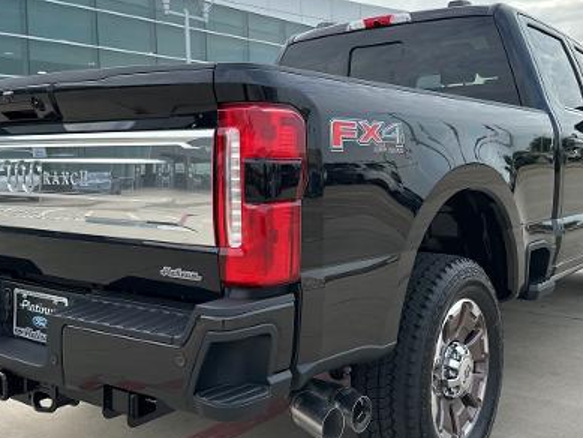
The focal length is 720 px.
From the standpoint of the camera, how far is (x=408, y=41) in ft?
13.3

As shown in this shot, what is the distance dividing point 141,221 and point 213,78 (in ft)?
1.68

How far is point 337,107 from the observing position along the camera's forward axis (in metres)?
2.21

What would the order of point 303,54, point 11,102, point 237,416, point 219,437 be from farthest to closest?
point 303,54 → point 219,437 → point 11,102 → point 237,416

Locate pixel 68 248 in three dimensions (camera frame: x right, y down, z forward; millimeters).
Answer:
(-764, 99, 2457)

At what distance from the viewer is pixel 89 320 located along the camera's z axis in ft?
7.07

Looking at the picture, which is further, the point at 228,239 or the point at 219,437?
the point at 219,437

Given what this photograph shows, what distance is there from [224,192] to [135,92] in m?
0.45

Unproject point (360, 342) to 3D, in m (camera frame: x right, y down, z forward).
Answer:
(0.22, 0.40, 2.34)

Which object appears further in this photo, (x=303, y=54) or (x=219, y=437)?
(x=303, y=54)

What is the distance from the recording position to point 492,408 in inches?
121

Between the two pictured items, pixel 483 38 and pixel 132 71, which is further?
pixel 483 38

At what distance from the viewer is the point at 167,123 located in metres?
2.14

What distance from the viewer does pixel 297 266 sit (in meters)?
2.07

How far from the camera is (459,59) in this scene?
12.8 feet

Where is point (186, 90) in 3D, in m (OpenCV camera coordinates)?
(-0.30, -0.37, 2.06)

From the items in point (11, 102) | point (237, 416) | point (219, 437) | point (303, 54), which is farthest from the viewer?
point (303, 54)

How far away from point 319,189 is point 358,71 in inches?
89.0

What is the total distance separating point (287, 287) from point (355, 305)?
32 cm

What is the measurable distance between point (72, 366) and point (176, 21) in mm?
22294

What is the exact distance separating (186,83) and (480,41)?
2319 millimetres

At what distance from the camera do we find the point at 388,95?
8.23 feet

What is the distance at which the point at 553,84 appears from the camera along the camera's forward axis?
406 centimetres
